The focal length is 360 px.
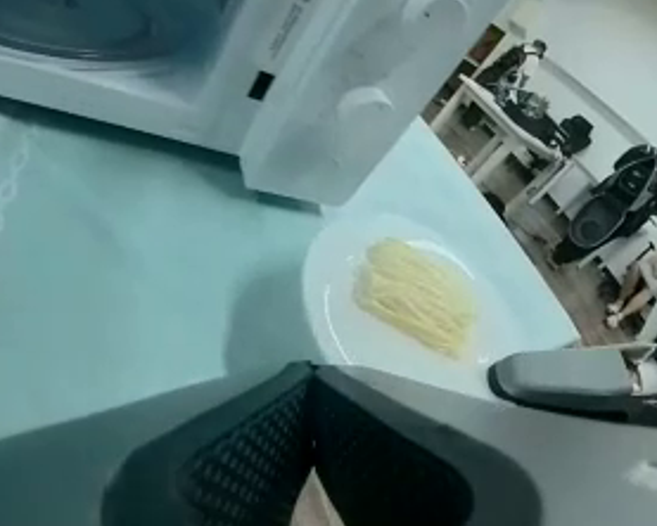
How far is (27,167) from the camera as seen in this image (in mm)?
172

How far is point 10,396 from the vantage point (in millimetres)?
119

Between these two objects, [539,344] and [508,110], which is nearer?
[539,344]

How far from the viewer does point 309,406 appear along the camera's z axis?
0.11 meters

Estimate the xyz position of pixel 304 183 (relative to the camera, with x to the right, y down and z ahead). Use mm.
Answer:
(-19, -63, 277)

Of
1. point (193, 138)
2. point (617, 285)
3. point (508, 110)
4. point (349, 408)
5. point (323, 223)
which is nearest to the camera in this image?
point (349, 408)

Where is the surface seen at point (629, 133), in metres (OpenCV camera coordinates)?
(3.535, -1.341, 3.272)

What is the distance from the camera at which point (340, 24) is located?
17.7 centimetres

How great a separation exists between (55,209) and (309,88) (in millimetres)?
172

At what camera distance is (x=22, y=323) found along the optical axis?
13.6cm

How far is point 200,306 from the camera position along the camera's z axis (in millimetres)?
202

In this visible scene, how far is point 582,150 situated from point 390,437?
497.5 cm

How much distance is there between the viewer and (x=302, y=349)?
0.755 feet

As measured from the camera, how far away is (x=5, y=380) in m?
0.12

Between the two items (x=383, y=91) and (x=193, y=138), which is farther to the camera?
(x=193, y=138)

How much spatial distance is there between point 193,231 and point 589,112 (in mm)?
5049

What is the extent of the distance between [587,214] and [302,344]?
140.92 inches
